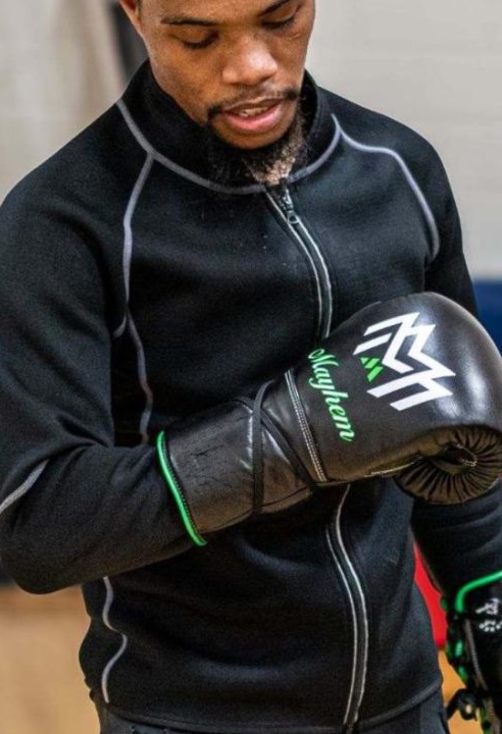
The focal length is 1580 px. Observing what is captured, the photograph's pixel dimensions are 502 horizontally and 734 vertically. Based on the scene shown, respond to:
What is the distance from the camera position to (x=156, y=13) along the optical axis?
1246 mm

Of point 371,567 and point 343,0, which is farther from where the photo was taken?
point 343,0

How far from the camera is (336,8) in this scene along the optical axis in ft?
13.6

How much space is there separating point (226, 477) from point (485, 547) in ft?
1.20

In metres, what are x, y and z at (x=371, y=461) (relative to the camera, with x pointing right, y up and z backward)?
(0.10, -0.07, -1.25)

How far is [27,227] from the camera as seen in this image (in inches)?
49.3

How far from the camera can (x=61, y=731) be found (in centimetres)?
338

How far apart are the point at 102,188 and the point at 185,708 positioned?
17.2 inches

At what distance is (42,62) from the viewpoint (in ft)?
13.5

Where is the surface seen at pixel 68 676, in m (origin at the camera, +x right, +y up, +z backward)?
(-0.42, -0.72, -3.71)

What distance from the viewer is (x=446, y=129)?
13.9 ft

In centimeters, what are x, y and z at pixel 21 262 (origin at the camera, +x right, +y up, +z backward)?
(-18, 8, -124)

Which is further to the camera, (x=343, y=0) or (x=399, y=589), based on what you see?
(x=343, y=0)

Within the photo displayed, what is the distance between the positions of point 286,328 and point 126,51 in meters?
2.79

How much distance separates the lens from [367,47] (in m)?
4.18

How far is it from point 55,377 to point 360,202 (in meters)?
0.32

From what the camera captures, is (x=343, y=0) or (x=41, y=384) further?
(x=343, y=0)

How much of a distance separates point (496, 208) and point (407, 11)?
0.59 meters

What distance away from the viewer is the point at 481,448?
51.1 inches

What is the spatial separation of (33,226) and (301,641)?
42 cm

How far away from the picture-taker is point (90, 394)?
125 cm
